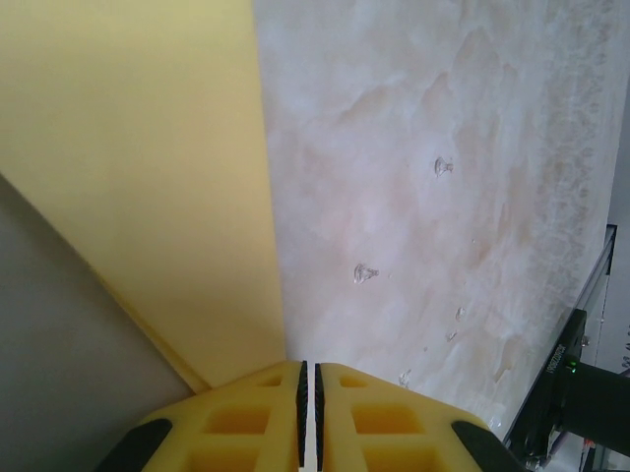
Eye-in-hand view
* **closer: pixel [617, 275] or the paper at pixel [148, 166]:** the paper at pixel [148, 166]
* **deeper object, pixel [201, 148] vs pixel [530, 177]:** pixel [530, 177]
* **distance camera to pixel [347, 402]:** 7.1 cm
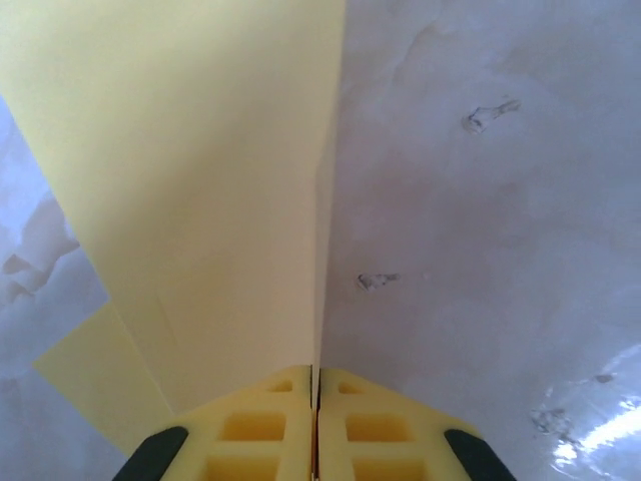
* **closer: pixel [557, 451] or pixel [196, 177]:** pixel [557, 451]
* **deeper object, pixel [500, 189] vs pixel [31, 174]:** pixel [31, 174]
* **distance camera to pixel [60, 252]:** 14.8 cm
